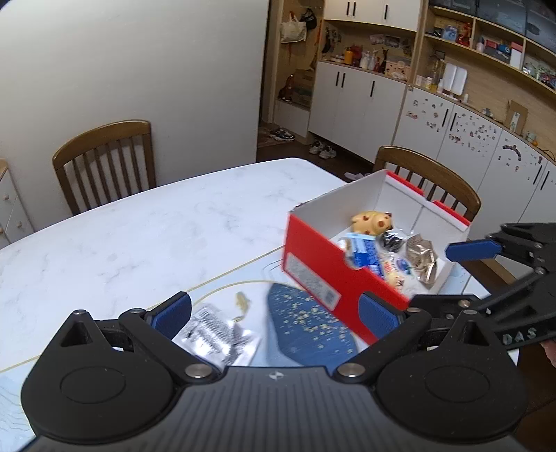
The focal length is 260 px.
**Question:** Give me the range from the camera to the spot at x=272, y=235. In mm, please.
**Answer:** 463 mm

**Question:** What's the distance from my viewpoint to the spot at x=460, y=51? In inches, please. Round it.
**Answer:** 49 in

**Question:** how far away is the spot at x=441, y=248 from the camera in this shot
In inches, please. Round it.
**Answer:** 17 in

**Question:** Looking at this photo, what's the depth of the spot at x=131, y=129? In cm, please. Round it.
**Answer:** 88 cm

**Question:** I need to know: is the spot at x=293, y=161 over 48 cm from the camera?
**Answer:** yep

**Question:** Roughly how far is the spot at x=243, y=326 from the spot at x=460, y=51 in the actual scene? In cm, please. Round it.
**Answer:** 229 cm

